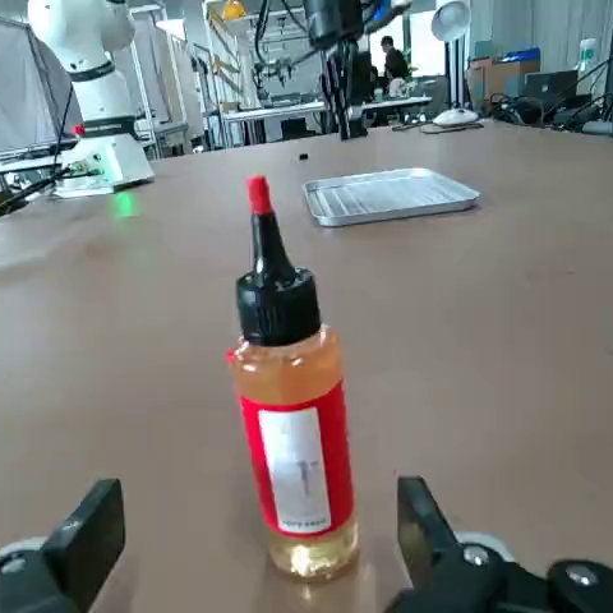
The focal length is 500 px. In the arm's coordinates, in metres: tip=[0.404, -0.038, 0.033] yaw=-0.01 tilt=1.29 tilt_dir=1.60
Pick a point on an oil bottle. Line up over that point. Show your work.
Oil bottle: pixel (290, 434)
Going straight down, the gripper lands at: (264, 482)
Gap right in the image ~ 0.011 m
Gap up in the image ~ -0.008 m (as if seen from straight overhead; perspective puts the point's pixel above the landing spot)
Image right, in the arm's axes = (cos(yaw), sin(yaw)) = (cos(-0.01), sin(-0.01)) = (1.000, -0.010)
Image up, in the arm's axes = (-sin(yaw), cos(yaw)) = (0.010, 1.000)
Move = gap right * image right + gap up * image up = 0.011 * (1.000, -0.010) + (-0.008) * (0.010, 1.000) = (0.011, -0.008) m
Target = tip + move = (0.404, -0.038) + (0.011, -0.008) = (0.415, -0.046) m
Distance to move = sqrt(0.011**2 + (-0.008)**2) = 0.014 m
Lined up before moving (within 0.02 m)? 0.014 < 0.02, so yes
